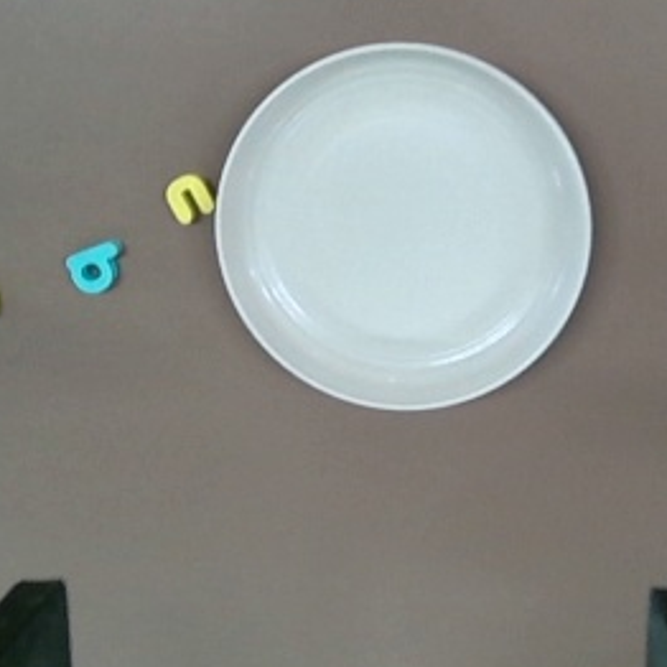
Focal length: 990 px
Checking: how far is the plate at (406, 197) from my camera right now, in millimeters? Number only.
537
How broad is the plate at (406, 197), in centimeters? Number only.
19.9
